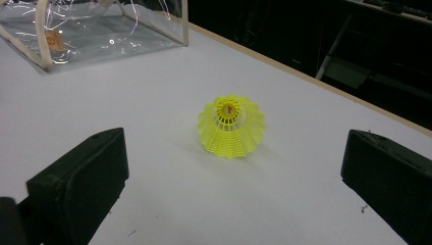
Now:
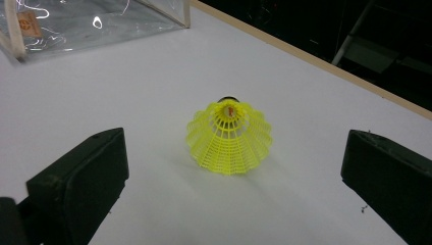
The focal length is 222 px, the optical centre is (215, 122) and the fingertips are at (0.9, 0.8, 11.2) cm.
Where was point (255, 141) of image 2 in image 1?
[251, 131]
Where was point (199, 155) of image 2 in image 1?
[206, 142]
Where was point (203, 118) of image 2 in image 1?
[209, 113]
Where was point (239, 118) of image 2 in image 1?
[237, 115]
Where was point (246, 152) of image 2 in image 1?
[244, 140]
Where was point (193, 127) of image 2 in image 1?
[202, 118]
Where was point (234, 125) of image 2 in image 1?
[233, 120]
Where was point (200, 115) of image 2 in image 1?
[207, 109]
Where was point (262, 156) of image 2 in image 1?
[258, 141]
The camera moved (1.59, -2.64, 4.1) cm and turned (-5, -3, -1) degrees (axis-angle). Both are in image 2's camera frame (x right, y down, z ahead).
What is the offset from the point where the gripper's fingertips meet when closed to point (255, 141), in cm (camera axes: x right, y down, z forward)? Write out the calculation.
Same point in image 1: (251, 131)
Lens distortion: small
With the camera's turn undone = (251, 131) rotated by (5, 3, 1) degrees = (263, 112)
Parallax in y = 112 - 141 = -29 px
Pixels from centre = 112 - 122 = -10 px
Depth = (focal length * move down - pixels from centre * move ahead) / parallax = (222 * (-2.64) - (-10) * 4.1) / (-29) = (-586.08 - (-41)) / (-29) = -545.08 / (-29) = 18.8 cm
Right of the camera = (x - centre x) * depth / focal length = (255 - 215) * 18.8 / 222 = 3.4 cm
Down from the camera = (y - centre y) * depth / focal length = (141 - 122) * 18.8 / 222 = 1.6 cm
From the fingertips = (right, down, depth) - fingertips = (3.4, 1.6, 18.8) - (0.9, 0.8, 11.2) = (2.5, 0.8, 7.6) cm
If I closed now, would that point be between the fingertips? no
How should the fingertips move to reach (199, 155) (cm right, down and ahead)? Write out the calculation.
Same point in image 1: (206, 142)
Lens distortion: small
With the camera's turn undone = (206, 142) rotated by (5, 3, 1) degrees = (217, 123)
Parallax in y = 123 - 155 = -32 px
Pixels from centre = 123 - 122 = 1 px
Depth = (focal length * move down - pixels from centre * move ahead) / parallax = (222 * (-2.64) - 1 * 4.1) / (-32) = (-586.08 - 4.1) / (-32) = -590.18 / (-32) = 18.4 cm
Right of the camera = (x - centre x) * depth / focal length = (199 - 215) * 18.4 / 222 = -1.3 cm
Down from the camera = (y - centre y) * depth / focal length = (155 - 122) * 18.4 / 222 = 2.7 cm
From the fingertips = (right, down, depth) - fingertips = (-1.3, 2.7, 18.4) - (0.9, 0.8, 11.2) = (-2.2, 1.9, 7.2) cm
If I closed now, would that point be between the fingertips? no
